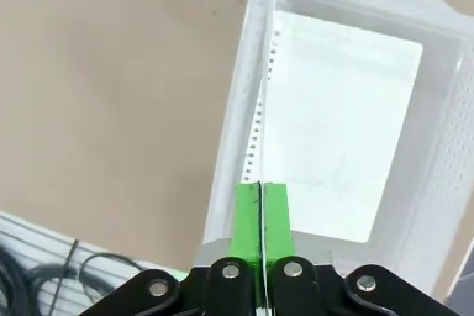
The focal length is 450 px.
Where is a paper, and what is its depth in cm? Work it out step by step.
Location: (342, 80)
Opposite edges: (303, 231), (350, 27)
Apparent size = √((350 − 303)² + (231 − 27)²) = 209 px
Real size ≈ 20.7 cm
Depth = focal length × real size / apparent size = 450 × 20.7 / 209 = 44.6 cm
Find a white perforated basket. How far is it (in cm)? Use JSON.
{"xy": [468, 51], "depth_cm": 40.2}
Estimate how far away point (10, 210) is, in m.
0.443
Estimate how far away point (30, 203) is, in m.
0.441
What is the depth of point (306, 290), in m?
0.099
